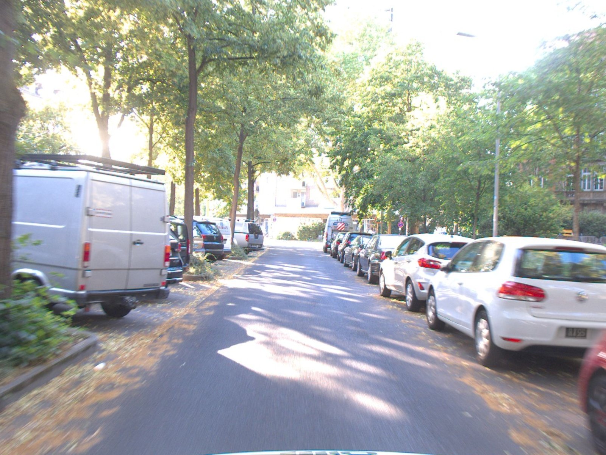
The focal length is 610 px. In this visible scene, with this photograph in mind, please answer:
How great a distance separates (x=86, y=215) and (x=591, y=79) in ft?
34.4

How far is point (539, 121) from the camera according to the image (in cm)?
1410

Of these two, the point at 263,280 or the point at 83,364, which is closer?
the point at 83,364

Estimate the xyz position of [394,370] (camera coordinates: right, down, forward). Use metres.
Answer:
(0.99, 1.48, 6.65)

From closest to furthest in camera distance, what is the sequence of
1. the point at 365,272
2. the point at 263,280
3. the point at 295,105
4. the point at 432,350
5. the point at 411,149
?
the point at 432,350 → the point at 263,280 → the point at 365,272 → the point at 295,105 → the point at 411,149

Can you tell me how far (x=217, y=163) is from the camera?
124 ft

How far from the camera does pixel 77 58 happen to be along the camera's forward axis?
232 inches

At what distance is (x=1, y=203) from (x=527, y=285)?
5.51 metres

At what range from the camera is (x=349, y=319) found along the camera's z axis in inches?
400

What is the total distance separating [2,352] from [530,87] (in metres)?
9.82

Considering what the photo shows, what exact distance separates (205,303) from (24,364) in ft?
20.8

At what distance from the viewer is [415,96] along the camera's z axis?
116ft

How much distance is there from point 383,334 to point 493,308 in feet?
7.42

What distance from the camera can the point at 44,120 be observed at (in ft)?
149

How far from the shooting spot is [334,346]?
310 inches

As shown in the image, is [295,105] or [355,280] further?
[295,105]

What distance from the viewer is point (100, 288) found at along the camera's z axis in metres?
8.31

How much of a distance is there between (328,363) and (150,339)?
2.50 m

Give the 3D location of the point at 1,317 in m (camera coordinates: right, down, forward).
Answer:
(-2.89, 0.82, 5.83)

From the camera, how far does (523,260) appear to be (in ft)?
22.6

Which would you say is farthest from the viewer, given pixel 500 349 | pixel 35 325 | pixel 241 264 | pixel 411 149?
pixel 411 149

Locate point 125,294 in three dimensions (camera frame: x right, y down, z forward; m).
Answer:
(-2.55, 0.92, 8.76)
